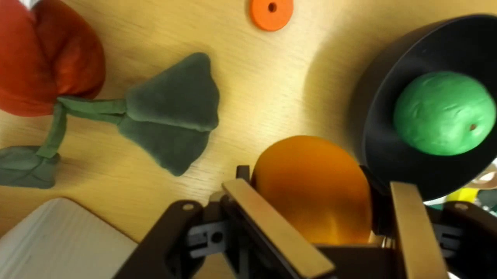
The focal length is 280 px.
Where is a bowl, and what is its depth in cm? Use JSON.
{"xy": [415, 171], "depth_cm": 31.4}
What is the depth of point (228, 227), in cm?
11.2
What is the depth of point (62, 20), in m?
0.163
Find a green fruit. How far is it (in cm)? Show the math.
Pixel: (446, 114)
Edge pixels: (434, 155), (455, 72)
Span in the image = √((455 − 434)² + (155 − 72)²) = 86 px
True span ≈ 7.5 cm
Depth = focal length × true span ÷ span in the image = 280 × 7.5 ÷ 86 = 24.4 cm
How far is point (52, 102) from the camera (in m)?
0.177
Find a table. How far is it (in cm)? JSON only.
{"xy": [248, 85], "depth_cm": 26.4}
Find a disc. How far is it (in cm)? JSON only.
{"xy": [271, 12], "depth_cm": 23.8}
